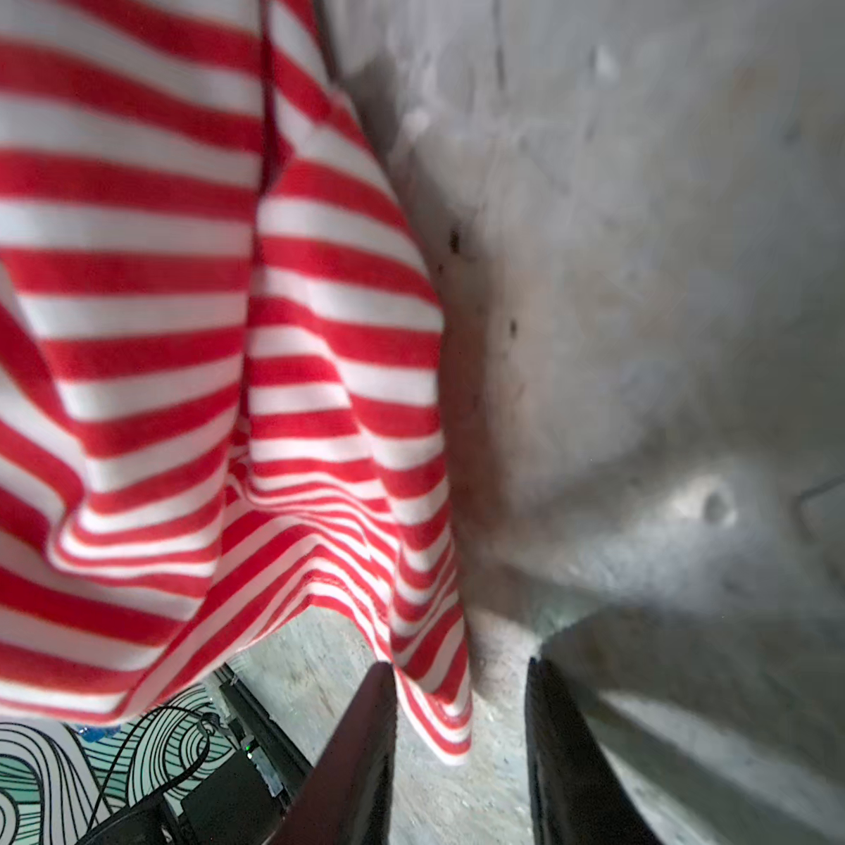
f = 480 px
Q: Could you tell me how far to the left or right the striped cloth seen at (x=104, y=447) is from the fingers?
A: It comes to 4.7 cm left.
